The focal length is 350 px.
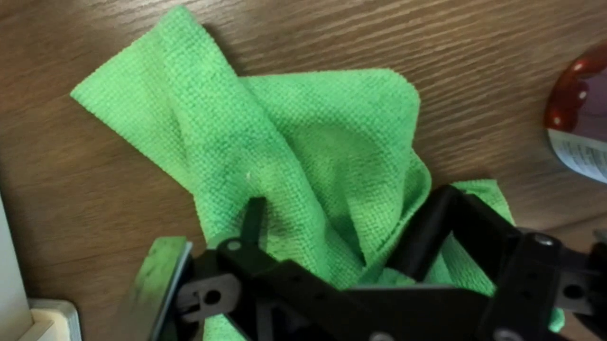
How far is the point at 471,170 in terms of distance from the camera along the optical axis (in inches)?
6.94

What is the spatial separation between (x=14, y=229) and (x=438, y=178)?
22.7 cm

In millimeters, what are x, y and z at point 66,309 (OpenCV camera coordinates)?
(-132, 76, 193)

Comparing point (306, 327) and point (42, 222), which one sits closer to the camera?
point (306, 327)

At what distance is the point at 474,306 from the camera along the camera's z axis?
3.46 inches

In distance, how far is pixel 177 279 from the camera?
9.7 centimetres

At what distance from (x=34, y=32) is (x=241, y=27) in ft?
0.312

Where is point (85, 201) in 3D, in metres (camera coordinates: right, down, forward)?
(-0.115, 0.016, 0.183)

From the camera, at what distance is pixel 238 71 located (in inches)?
6.41

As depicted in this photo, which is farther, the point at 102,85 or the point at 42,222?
the point at 42,222

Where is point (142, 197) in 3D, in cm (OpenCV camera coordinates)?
(-8.5, 1.3, 18.2)

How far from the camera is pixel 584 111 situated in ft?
0.458

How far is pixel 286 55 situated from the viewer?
0.161 meters

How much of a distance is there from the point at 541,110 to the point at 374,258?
0.356 feet

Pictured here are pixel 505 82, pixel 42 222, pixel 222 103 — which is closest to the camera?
pixel 222 103

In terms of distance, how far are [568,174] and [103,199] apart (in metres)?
0.240

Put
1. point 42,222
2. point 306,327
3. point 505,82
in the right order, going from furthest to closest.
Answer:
point 42,222, point 505,82, point 306,327

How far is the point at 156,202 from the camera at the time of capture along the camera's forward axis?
18.3 centimetres

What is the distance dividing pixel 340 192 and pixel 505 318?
93 mm

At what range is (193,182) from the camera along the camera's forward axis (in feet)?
0.493

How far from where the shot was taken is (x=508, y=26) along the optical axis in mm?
157

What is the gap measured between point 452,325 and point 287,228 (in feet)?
0.271

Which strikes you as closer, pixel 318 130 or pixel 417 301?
pixel 417 301
